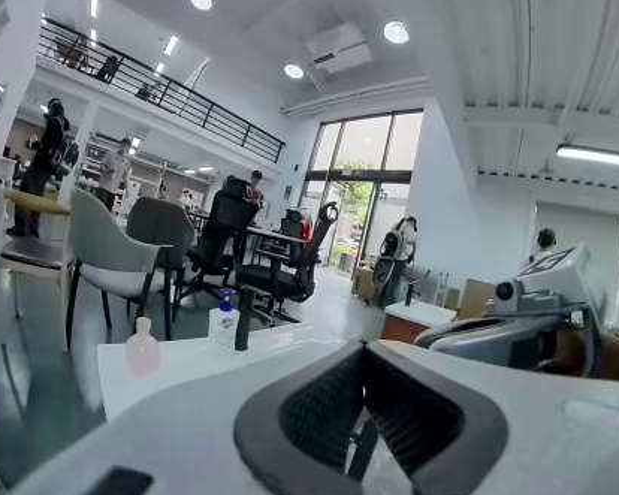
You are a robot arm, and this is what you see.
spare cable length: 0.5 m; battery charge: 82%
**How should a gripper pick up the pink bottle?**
Gently, around its body, kept upright.

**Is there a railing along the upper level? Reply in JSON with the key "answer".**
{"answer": "yes"}

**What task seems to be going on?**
It's unclear, but people are standing around a workspace while the gripper is near a white table with bottles.

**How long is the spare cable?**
The spare cable is 0.5 m long.

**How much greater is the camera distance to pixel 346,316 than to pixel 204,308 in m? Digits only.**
0.88

